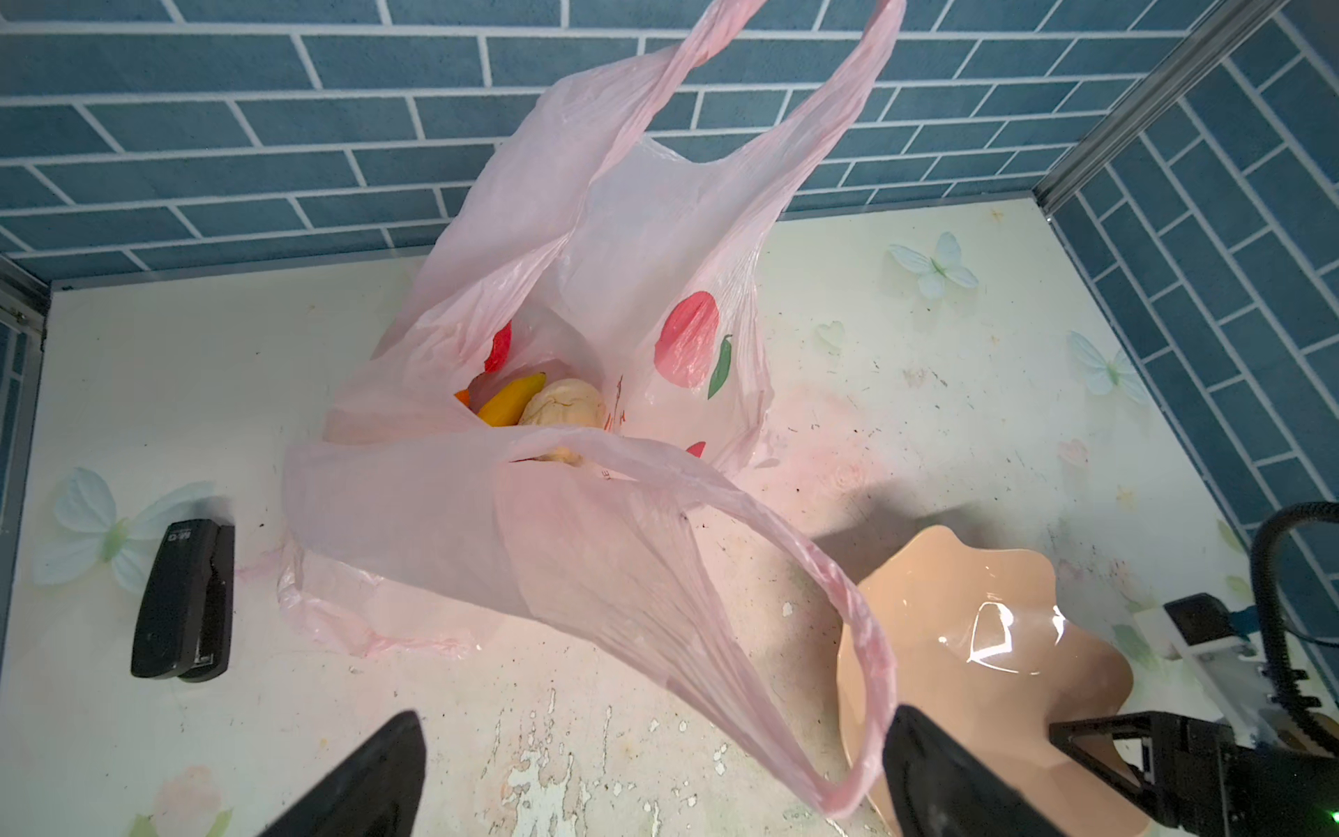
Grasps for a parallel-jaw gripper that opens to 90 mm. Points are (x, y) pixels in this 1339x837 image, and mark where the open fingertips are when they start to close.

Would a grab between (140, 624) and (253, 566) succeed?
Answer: Yes

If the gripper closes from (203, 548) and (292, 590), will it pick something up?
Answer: No

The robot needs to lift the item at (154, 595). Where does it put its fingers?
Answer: [[145, 586], [250, 633]]

